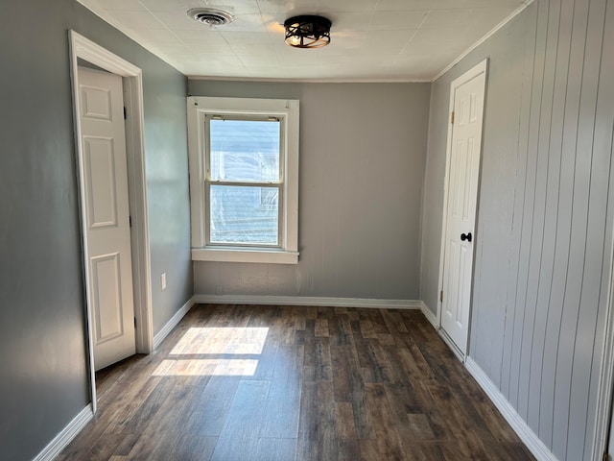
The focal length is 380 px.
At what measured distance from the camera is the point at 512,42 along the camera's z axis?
2.18 meters

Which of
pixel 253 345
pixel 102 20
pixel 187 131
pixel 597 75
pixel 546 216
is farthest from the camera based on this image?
pixel 187 131

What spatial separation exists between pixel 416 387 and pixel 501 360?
565 mm

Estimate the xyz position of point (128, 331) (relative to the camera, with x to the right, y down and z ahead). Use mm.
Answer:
(-1336, 756, 2863)

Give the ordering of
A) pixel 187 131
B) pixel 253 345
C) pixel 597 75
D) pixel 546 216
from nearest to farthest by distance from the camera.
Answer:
pixel 597 75 < pixel 546 216 < pixel 253 345 < pixel 187 131

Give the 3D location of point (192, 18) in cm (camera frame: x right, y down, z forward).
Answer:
(-66, -122, 222)

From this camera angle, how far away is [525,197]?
204cm

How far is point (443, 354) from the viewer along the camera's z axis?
3.01 m

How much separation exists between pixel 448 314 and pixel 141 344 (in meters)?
2.47

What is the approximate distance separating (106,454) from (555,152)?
261cm

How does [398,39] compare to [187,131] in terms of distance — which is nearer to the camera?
[398,39]

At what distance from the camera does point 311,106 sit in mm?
3770

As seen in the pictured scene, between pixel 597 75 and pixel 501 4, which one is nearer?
pixel 597 75

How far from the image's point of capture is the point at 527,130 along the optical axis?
2.03 meters

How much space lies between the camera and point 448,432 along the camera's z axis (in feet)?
6.85

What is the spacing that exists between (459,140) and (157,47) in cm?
237

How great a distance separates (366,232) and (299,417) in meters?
2.11

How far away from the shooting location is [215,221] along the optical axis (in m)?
4.00

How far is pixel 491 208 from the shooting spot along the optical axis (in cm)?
244

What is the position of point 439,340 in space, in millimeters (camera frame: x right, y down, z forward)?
(1134, 938, 3273)

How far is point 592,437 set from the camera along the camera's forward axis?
1530 millimetres

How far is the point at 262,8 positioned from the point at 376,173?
2.11 metres

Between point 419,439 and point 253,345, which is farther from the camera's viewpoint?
point 253,345
